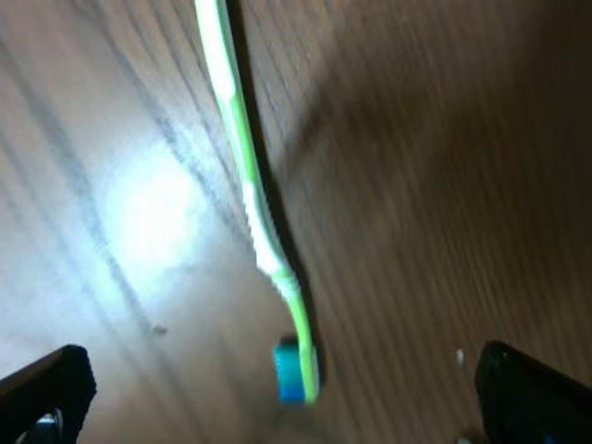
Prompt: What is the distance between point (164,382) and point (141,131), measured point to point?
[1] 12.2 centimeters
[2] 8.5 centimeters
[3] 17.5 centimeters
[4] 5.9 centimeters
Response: 1

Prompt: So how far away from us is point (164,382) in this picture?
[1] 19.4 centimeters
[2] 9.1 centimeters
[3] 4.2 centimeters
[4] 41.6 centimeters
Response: 1

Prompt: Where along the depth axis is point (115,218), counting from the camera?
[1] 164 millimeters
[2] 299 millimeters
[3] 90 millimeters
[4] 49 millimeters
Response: 1

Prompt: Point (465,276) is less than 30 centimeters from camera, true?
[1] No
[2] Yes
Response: 2

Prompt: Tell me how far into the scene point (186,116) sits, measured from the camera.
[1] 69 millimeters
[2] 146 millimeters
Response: 2

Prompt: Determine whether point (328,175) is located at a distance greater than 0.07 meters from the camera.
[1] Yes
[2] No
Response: 1

